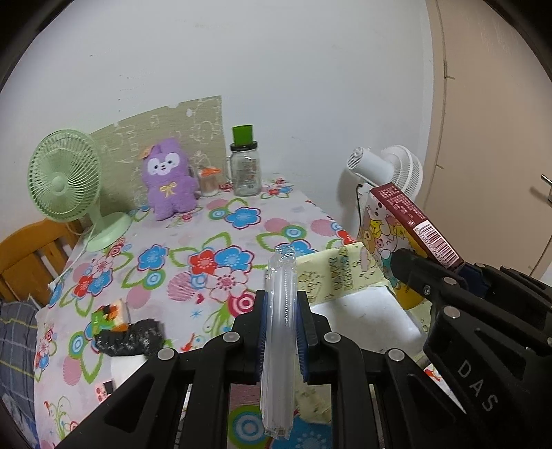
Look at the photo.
Find the distance between the surface at (x=350, y=205) and the camera. Give it in metres. Answer in a sentence.
=> The surface at (x=350, y=205) is at a depth of 0.941 m.
please estimate depth for the surface at (x=420, y=97)
Give it in metres. Answer in a sentence.
=> Along the camera's viewing axis, the surface at (x=420, y=97) is 0.707 m out.
Range to the surface at (x=306, y=341), in metres? Answer in a sentence.
=> The surface at (x=306, y=341) appears at a camera distance of 0.072 m.
Depth to the surface at (x=131, y=260), please. Give it in metres. Answer in a sentence.
=> The range from the camera to the surface at (x=131, y=260) is 0.372 m.
Give the depth of the surface at (x=141, y=177) relative to the camera. Give it in metres. Answer in a sentence.
=> The surface at (x=141, y=177) sits 0.473 m from the camera.
Depth of the surface at (x=243, y=288) from the viewer, in metres? Answer in a sentence.
=> The camera is separated from the surface at (x=243, y=288) by 0.316 m.
For this image, determine the depth of the surface at (x=134, y=163). Give it in metres. Answer in a sentence.
=> The surface at (x=134, y=163) is at a depth of 0.493 m.
Give the 3D distance separating the surface at (x=350, y=205) and the surface at (x=134, y=163). Give it in metres. Answer in a sentence.
=> The real-world distance between the surface at (x=350, y=205) and the surface at (x=134, y=163) is approximately 0.886 m.
